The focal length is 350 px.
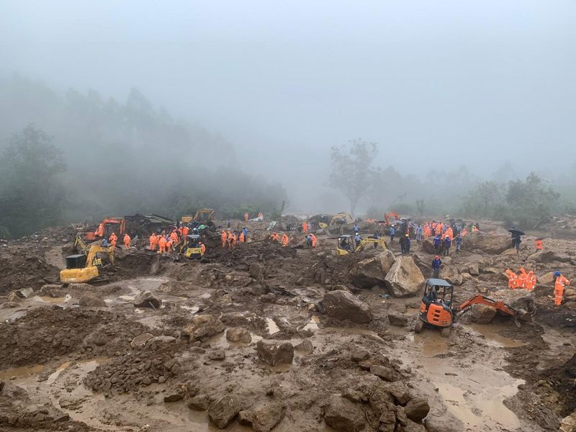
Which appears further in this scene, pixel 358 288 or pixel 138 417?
pixel 358 288

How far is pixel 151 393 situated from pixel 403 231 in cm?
2388

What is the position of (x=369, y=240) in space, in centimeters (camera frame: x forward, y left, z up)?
(2044, -469, -140)

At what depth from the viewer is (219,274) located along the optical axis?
1781 centimetres

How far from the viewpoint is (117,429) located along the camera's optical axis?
647cm

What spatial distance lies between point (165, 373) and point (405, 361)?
6.25 m

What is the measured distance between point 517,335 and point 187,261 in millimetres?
16244

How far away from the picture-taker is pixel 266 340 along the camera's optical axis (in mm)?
9875

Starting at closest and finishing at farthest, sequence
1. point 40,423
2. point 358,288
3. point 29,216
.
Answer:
1. point 40,423
2. point 358,288
3. point 29,216

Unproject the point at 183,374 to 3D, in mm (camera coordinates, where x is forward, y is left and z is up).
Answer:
(8266, 2435, -3698)

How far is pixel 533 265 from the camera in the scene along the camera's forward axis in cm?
1809

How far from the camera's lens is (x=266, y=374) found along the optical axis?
8469 mm

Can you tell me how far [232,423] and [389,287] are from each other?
10.5 metres

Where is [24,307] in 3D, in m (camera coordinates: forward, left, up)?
(12.72, 9.50, -3.31)

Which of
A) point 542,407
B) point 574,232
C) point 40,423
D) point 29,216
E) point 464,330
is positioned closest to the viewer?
point 40,423

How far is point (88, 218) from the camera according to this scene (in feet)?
165

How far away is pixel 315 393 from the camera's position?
24.4 ft

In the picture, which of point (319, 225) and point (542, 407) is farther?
point (319, 225)

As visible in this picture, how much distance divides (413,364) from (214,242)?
17129 mm

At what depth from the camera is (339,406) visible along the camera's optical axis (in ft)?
21.1

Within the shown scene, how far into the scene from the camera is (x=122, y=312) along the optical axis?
1280cm

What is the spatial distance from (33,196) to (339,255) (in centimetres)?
3832

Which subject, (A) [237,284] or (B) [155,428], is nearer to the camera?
(B) [155,428]
